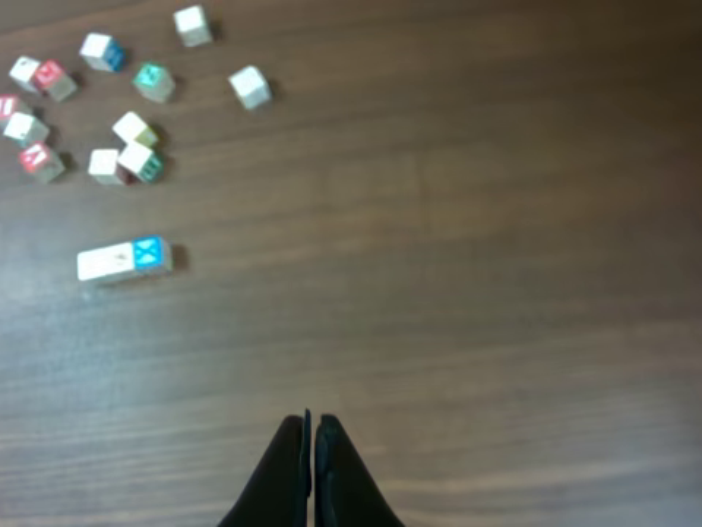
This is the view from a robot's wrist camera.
* **camera-to-point [227, 293] distance (millimeters):** 493
* **true distance point [663, 479] to point [167, 148] (millimeters):** 597
* **extra camera distance point [111, 82] compared to point [550, 343] (millimeters):** 102
* **less depth (point [433, 483] vs point [167, 148]):** point [433, 483]
* **point [663, 479] camera distance (millimeters):** 436
